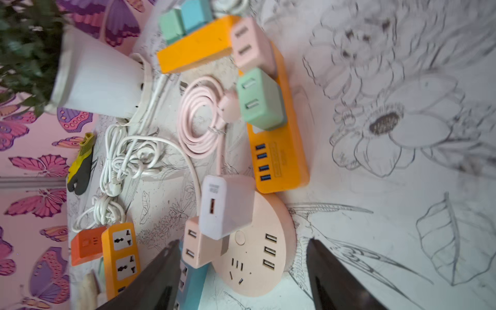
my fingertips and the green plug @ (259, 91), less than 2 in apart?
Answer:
no
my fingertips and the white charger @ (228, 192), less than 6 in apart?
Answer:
yes
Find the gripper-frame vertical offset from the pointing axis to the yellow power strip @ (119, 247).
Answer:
down by 8.9 in
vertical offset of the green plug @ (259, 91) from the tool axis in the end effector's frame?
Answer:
up by 2.6 in
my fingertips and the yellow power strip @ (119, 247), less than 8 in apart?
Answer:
no
